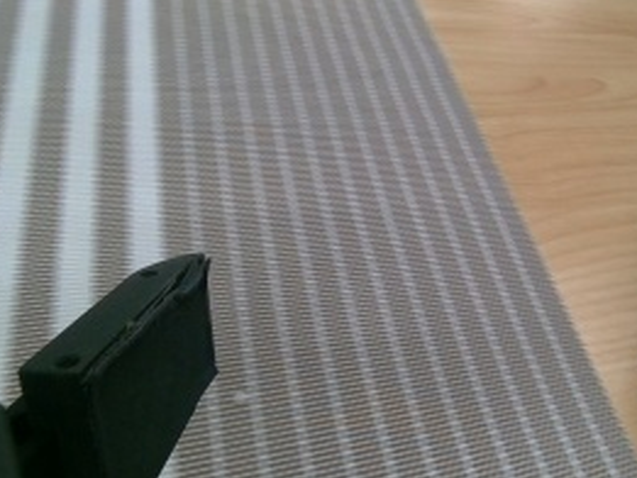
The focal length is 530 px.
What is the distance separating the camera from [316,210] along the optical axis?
0.712 ft

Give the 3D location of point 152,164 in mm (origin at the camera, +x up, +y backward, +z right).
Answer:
(29, -220, -65)

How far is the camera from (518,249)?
21.9 centimetres

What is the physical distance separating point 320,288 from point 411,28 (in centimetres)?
18.5

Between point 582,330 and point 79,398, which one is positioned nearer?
point 79,398

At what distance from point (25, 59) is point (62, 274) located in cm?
11.3

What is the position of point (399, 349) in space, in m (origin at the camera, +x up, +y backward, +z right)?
(-0.040, -0.186, 0.029)

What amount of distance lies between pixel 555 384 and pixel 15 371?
0.177 meters

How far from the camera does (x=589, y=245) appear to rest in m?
0.227

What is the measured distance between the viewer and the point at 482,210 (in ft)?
0.752

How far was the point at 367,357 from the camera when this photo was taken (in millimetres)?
183

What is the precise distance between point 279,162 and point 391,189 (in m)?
0.049

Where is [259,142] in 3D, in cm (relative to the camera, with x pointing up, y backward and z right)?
(4.2, -23.5, -2.4)

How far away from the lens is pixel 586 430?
0.176m

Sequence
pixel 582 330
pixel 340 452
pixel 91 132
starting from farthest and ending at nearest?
pixel 91 132, pixel 582 330, pixel 340 452

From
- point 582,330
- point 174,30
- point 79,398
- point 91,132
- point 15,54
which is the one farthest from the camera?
point 174,30

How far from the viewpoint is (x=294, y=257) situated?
0.203m

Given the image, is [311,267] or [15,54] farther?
[15,54]

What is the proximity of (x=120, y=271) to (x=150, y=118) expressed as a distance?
0.076 meters

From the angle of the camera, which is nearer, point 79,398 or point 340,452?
point 79,398

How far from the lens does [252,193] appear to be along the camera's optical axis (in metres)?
0.218

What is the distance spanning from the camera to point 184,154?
0.740ft

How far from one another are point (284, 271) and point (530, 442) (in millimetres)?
106
